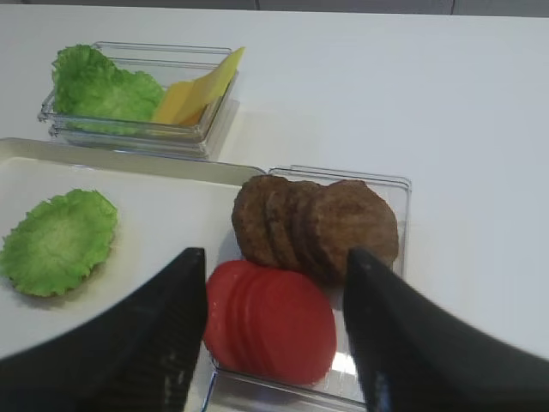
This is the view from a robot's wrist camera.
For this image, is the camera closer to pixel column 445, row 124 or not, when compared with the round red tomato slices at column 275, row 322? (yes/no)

no

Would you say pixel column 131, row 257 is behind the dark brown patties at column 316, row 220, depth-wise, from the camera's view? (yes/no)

yes

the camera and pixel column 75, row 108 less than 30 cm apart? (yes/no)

no

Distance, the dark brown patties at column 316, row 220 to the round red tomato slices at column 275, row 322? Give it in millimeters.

86

